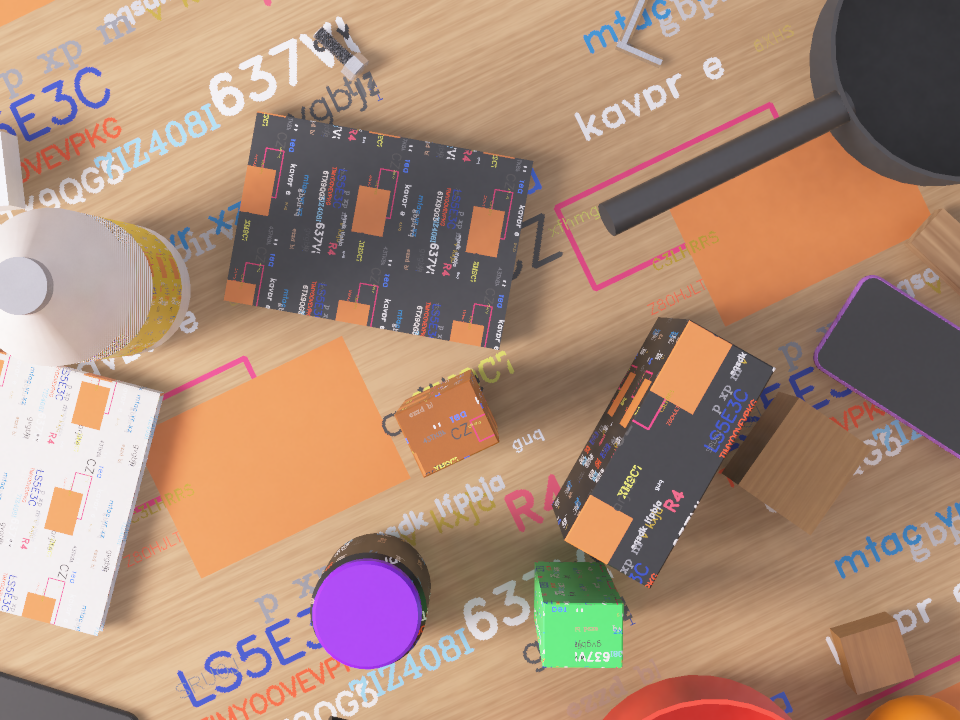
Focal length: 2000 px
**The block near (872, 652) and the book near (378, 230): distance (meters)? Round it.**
approximately 0.4 m

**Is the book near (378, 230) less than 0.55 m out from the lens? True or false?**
false

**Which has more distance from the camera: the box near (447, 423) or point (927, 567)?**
point (927, 567)

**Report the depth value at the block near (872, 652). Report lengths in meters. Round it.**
approximately 1.3 m

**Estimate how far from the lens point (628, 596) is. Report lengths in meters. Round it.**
approximately 1.3 m

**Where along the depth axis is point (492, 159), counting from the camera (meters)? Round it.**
approximately 1.3 m

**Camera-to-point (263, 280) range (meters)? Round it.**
approximately 1.3 m

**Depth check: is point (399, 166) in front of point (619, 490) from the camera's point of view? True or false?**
false

